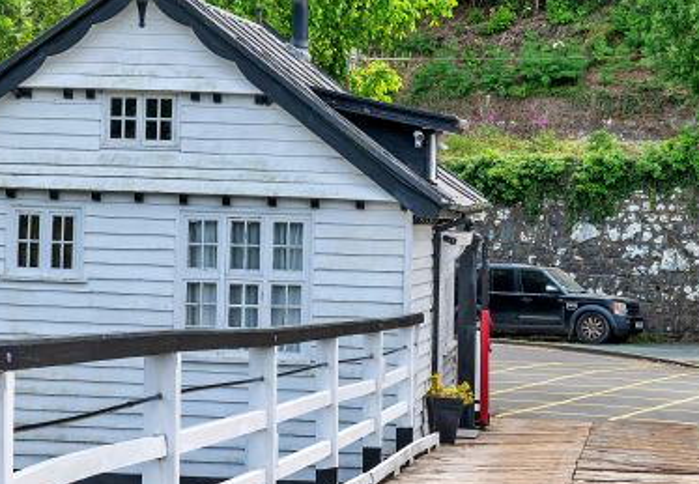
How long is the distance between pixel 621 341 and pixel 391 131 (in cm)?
1917

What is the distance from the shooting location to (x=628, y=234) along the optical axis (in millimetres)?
40981

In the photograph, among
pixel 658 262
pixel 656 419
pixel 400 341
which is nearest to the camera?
pixel 400 341

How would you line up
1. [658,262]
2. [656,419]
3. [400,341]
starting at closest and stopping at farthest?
1. [400,341]
2. [656,419]
3. [658,262]

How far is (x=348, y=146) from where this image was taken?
20453 mm

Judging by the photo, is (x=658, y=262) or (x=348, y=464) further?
(x=658, y=262)

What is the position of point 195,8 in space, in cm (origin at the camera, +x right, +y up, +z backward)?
(-177, 268, -2083)

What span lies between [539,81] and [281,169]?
33.8 metres

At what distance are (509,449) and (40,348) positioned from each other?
12.4 meters

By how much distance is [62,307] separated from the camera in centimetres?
2116

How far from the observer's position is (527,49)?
5549 centimetres

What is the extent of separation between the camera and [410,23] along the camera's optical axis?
1556 inches

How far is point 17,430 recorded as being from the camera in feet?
20.2

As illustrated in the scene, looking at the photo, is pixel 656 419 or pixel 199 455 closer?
pixel 199 455

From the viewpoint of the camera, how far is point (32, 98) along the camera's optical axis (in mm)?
21301

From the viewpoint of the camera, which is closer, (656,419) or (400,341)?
(400,341)

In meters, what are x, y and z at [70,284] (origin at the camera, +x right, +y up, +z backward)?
(-3.25, -0.50, -21.13)

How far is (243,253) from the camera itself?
68.8 feet

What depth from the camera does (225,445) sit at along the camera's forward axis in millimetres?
20959

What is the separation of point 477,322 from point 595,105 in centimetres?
3041

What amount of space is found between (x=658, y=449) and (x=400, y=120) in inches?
204

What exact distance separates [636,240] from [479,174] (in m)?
3.91

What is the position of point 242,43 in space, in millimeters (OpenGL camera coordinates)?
(-1225, 2261, -20683)
